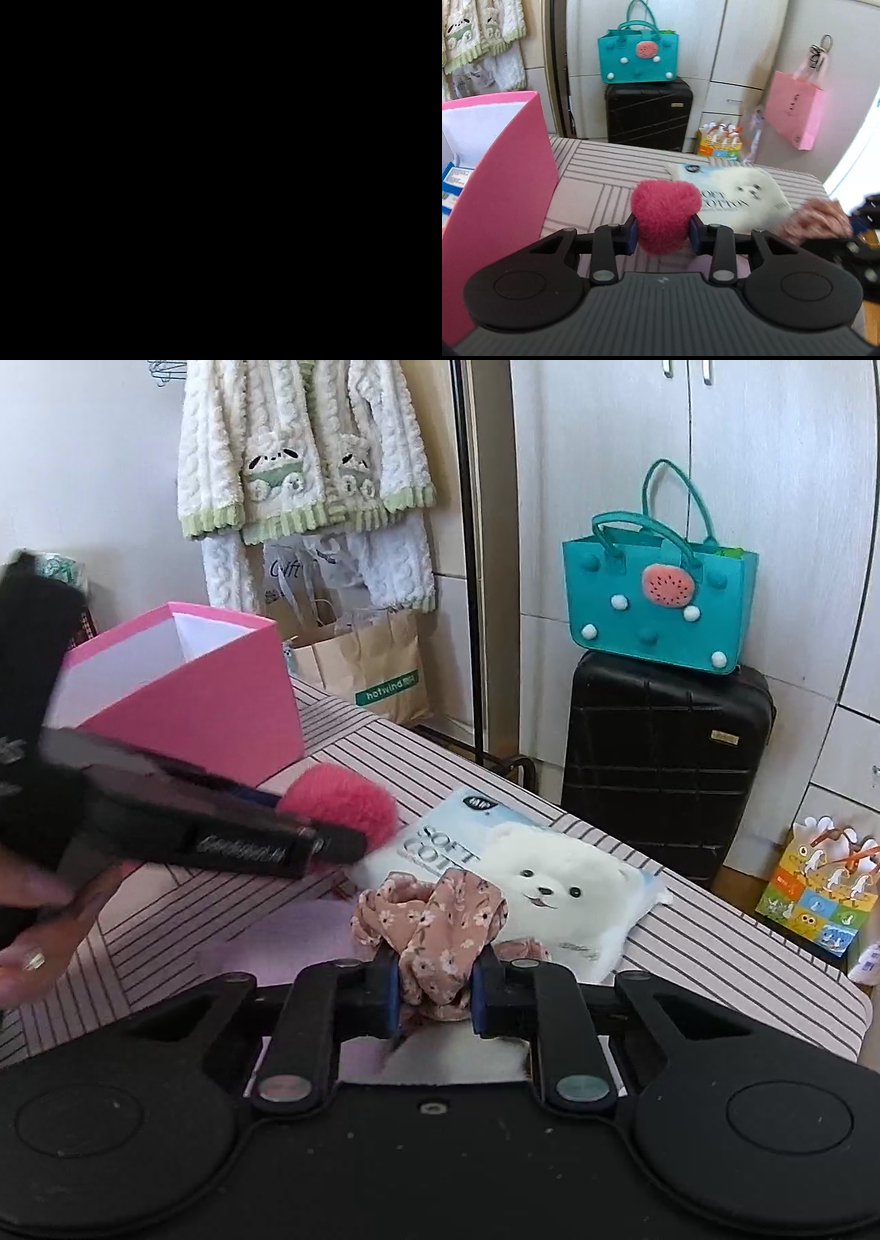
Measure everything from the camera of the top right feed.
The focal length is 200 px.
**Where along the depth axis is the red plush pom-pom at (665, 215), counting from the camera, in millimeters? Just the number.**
135

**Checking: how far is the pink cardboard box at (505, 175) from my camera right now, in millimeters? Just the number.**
109

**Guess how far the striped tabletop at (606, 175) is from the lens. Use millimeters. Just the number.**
234

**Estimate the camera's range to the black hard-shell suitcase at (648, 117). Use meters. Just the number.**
0.795

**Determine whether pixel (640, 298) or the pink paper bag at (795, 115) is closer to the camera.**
pixel (640, 298)

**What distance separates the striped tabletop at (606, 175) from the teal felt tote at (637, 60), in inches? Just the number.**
23.5

